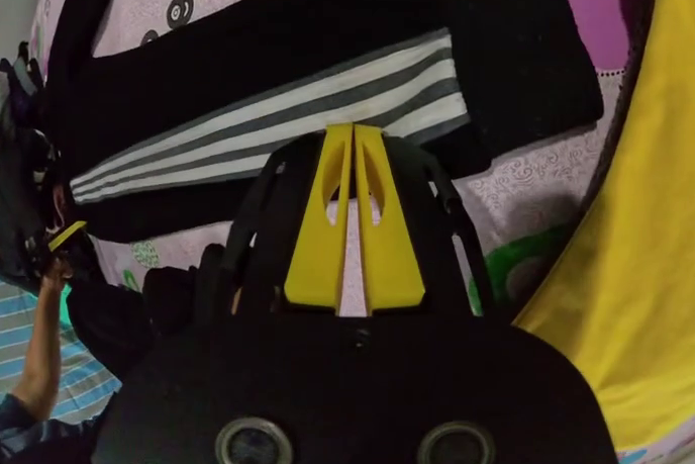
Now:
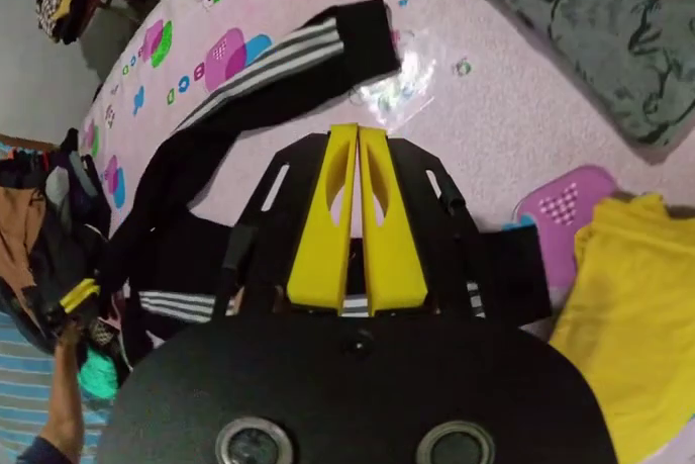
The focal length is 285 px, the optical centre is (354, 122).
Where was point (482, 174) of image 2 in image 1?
out of view
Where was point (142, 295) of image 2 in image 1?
[75, 186]
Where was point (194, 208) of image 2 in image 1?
[98, 51]
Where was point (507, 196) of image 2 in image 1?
out of view
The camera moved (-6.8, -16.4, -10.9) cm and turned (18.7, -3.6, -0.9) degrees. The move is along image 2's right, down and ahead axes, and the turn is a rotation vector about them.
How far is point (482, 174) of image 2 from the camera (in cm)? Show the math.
Same point in image 1: out of view, so can't triangulate
Depth ~ 28.5 cm
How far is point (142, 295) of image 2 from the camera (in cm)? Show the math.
Same point in image 1: (75, 186)
Lens distortion: too large to triangulate
Depth ~ 52.3 cm
